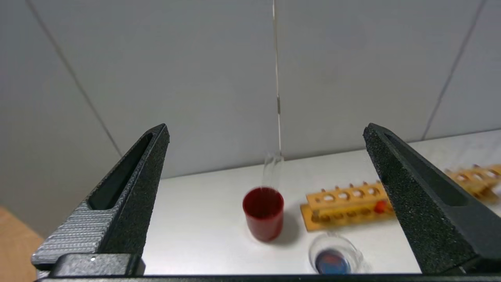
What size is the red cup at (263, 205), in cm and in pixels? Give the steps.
Actual size ≈ 11.3 cm
Opposite edges: (263, 186), (263, 241)
Size in pixels = 241 - 186 = 55 px
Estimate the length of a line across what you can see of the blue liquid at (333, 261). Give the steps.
Actual size ≈ 6.0 cm
Opposite edges: (315, 261), (347, 261)
Size in pixels = 347 - 315 = 32 px
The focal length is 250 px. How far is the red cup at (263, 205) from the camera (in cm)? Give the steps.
Depth = focal length × actual size / size in pixels = 250 × 11.3 / 55 = 51.4 cm
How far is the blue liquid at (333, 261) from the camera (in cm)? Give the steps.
Depth = focal length × actual size / size in pixels = 250 × 6.0 / 32 = 46.9 cm
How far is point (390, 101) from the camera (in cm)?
60.5
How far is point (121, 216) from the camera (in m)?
0.077
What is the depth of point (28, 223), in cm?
78.7
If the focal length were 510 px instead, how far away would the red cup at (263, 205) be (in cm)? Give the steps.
Depth = focal length × actual size / size in pixels = 510 × 11.3 / 55 = 104.8 cm
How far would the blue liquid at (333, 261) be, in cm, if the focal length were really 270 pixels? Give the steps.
Depth = focal length × actual size / size in pixels = 270 × 6.0 / 32 = 50.6 cm
